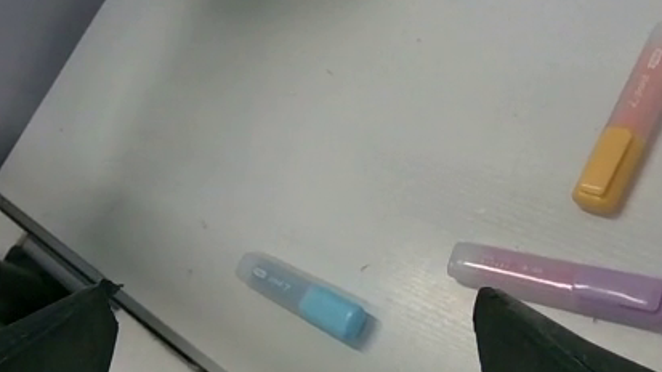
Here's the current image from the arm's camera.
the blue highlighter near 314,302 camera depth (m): 0.40
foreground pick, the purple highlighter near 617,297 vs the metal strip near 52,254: purple highlighter
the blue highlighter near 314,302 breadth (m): 0.03
